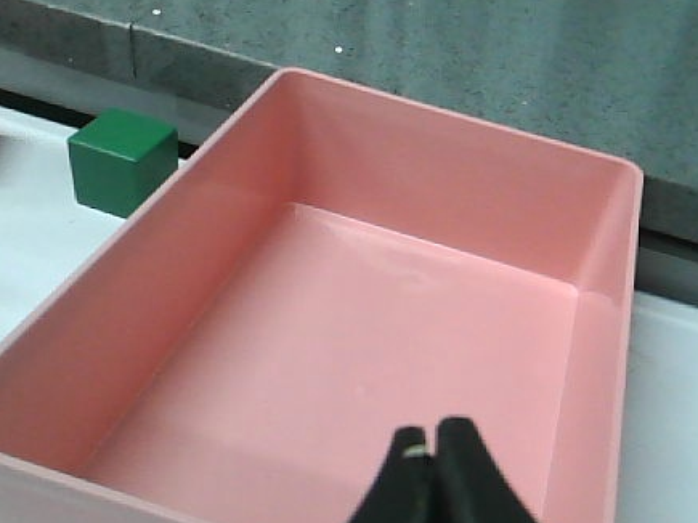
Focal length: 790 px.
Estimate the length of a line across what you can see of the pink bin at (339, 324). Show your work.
Real span ~ 25.0 cm
Opposite edges: (8, 337), (623, 386)
Apparent span = sqrt((623 - 8)**2 + (386 - 337)**2) = 617 px
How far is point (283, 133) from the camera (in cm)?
51.6
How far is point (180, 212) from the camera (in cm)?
40.7
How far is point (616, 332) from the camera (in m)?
0.380
